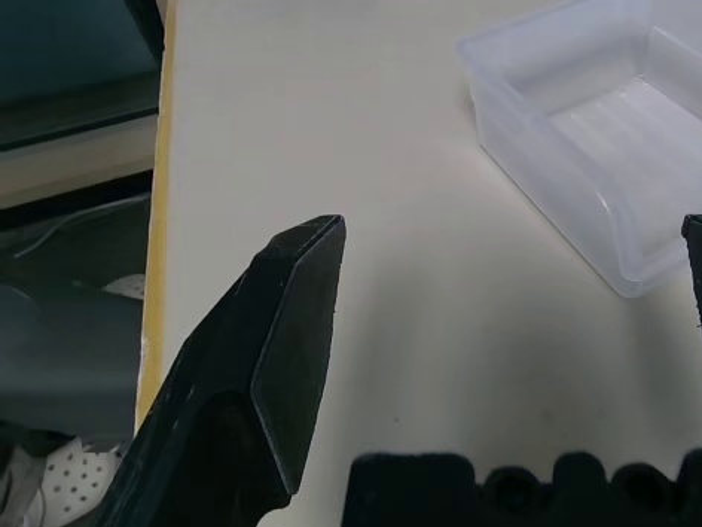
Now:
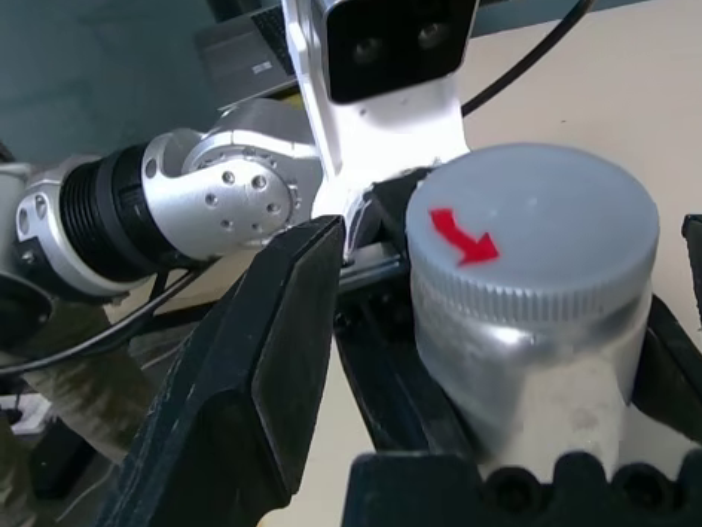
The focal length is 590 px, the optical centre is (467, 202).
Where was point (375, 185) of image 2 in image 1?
out of view
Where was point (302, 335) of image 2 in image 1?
on the gripper
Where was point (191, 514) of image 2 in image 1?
on the gripper
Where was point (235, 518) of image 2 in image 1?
on the gripper
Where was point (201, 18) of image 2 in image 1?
out of view
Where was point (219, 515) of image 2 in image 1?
on the gripper
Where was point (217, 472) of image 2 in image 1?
on the gripper
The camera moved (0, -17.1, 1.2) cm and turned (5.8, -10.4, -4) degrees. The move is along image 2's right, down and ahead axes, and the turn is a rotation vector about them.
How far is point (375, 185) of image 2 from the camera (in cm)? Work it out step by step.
Match in image 1: out of view, so can't triangulate
Estimated depth ≈ 20.4 cm
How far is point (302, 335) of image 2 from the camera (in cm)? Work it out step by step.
Match in image 1: it moves with the camera, so can't triangulate
Estimated depth ≈ 9.7 cm
